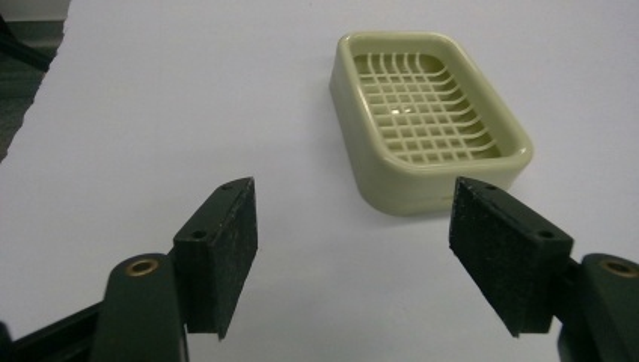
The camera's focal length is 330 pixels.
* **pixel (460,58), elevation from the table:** 3.1 cm
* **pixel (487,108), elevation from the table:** 2.8 cm
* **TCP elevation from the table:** 4.8 cm
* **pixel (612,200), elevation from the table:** 0.0 cm
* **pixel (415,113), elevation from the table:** 1.7 cm
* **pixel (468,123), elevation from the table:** 1.9 cm
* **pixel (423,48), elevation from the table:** 2.5 cm
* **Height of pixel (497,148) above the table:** 2.1 cm
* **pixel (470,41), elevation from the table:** 0.0 cm
